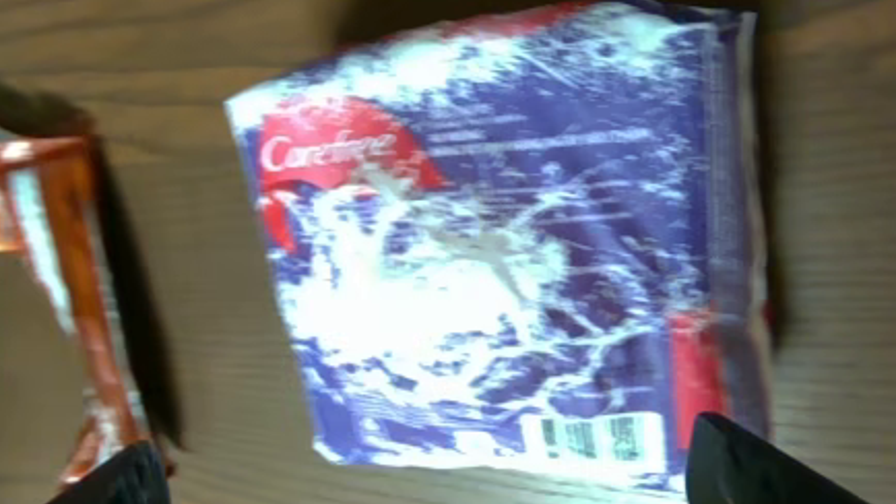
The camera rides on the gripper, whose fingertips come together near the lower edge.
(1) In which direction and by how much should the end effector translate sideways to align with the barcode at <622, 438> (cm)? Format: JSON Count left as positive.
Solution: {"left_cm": -5.1}
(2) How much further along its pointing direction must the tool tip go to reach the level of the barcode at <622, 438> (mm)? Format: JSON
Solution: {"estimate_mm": 53}
